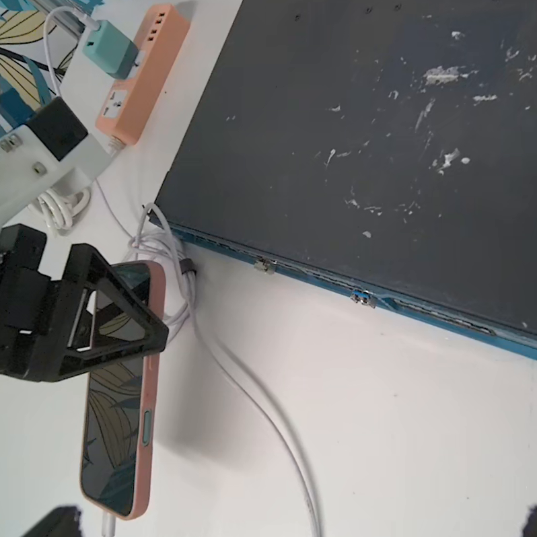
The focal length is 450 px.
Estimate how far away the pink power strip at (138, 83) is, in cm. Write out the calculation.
Actual size ≈ 16.2 cm
Edge pixels: (113, 139), (173, 6)
Apparent size = √((173 − 113)² + (139 − 6)²) = 146 px
Distance from the camera = focal length × actual size / apparent size = 450 × 16.2 / 146 = 49.9 cm
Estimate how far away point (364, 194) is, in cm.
28.8
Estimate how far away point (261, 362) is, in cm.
34.1
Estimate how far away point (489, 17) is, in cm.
27.9
